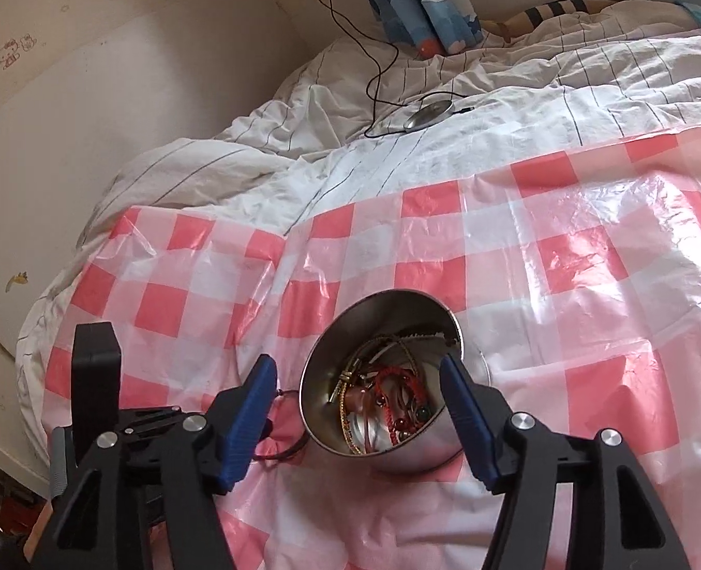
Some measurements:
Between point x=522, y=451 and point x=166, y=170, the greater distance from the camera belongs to point x=166, y=170.
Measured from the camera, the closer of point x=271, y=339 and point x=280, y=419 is point x=280, y=419.
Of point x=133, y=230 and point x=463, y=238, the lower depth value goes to point x=463, y=238.
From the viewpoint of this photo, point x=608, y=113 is 238 mm away.
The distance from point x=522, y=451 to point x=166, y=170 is 513 mm.
